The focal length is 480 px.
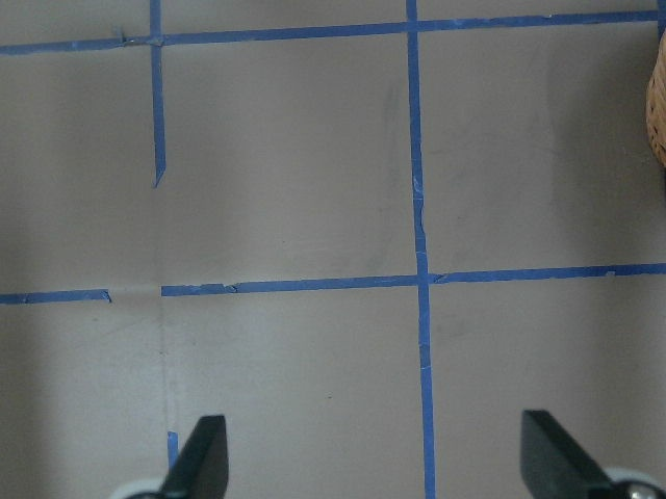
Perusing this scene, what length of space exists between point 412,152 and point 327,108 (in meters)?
0.090

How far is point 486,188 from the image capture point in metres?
0.457

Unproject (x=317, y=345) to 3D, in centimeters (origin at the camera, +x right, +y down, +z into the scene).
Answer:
(-1.7, 9.2, 46.3)

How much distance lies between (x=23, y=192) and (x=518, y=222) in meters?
0.474

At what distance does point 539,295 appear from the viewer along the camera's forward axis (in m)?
0.459

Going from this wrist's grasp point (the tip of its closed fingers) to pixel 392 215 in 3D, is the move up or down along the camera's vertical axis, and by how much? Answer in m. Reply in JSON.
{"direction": "up", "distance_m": 0.090}

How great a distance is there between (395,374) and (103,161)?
0.345 meters

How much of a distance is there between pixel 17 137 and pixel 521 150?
0.481 meters

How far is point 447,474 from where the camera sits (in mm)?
464

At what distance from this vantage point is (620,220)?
456 mm

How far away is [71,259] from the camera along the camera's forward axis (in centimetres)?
46.4

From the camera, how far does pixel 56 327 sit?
46.6cm

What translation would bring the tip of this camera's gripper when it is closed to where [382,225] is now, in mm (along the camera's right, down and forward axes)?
(33, -81, 299)

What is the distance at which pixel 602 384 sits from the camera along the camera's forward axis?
1.510 feet

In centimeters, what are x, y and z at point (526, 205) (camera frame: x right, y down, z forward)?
(18.0, -4.2, 45.7)

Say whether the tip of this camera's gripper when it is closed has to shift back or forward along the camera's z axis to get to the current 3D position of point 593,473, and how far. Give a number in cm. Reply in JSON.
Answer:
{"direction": "back", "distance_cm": 5.0}

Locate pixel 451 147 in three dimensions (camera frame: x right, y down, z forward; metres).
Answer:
(0.109, -0.097, 0.456)

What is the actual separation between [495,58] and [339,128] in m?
0.160

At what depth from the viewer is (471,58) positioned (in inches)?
17.86

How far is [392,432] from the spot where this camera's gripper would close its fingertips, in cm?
32.9

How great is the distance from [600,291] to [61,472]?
549mm

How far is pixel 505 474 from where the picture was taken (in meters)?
0.464
